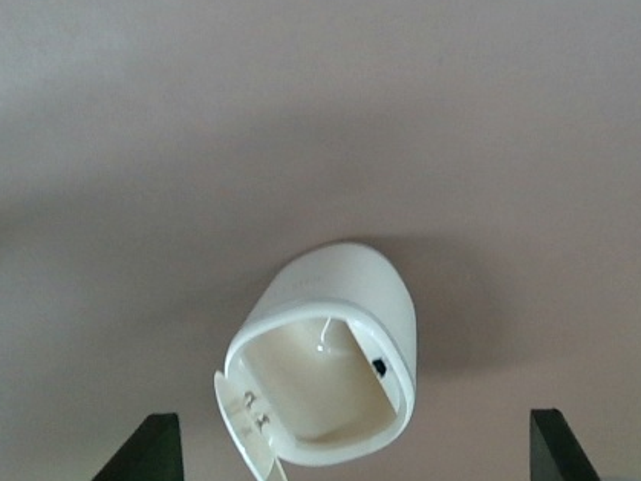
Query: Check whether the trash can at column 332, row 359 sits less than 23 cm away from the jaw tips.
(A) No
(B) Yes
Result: A
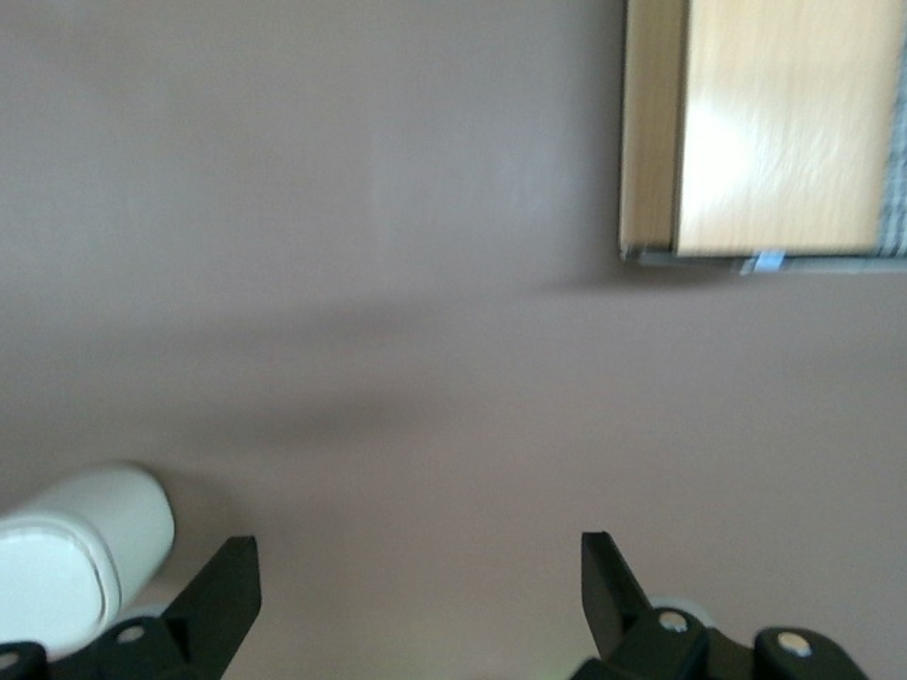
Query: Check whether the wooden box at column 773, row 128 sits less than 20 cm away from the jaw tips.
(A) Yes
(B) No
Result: B
